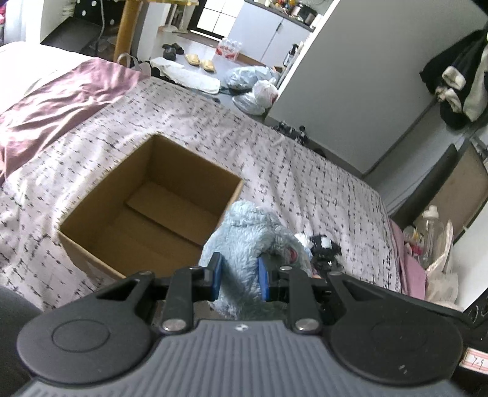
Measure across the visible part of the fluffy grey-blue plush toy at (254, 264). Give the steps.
True span ≈ 7.7 cm
Endpoints: (221, 315), (282, 223)
Span in the image = √((282 − 221)² + (315 − 223)²) = 110 px
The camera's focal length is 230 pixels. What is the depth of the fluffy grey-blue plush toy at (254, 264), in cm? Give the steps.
Distance from the camera = focal length × true span / span in the image = 230 × 7.7 / 110 = 16.1 cm
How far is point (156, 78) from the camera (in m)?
0.548
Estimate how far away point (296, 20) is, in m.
1.721
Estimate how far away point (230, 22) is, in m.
2.223
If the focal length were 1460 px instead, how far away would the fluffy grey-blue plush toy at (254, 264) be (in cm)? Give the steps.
Distance from the camera = focal length × true span / span in the image = 1460 × 7.7 / 110 = 102.2 cm
